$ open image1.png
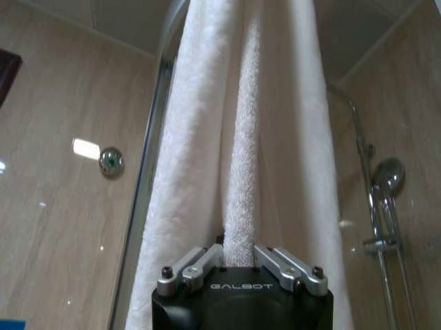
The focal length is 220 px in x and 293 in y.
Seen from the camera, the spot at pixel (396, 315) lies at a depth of 728 mm.
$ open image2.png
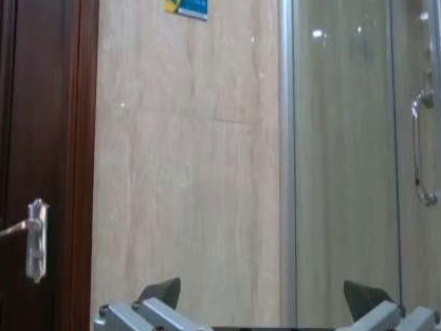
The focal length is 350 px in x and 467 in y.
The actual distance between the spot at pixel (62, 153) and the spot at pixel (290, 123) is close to 596 mm.
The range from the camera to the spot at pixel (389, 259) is 663 mm.
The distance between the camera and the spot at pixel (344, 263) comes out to 784 mm.
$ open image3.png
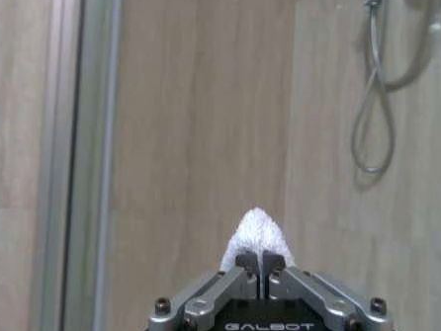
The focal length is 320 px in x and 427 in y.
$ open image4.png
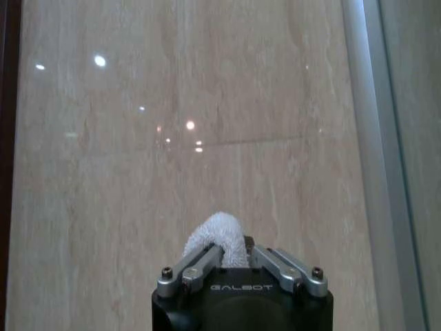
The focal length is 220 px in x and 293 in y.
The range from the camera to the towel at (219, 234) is 167 mm.
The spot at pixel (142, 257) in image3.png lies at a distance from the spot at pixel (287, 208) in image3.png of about 583 mm.
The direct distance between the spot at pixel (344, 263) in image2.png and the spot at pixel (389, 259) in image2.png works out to 134 mm.
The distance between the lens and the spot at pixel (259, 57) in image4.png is 346 mm.
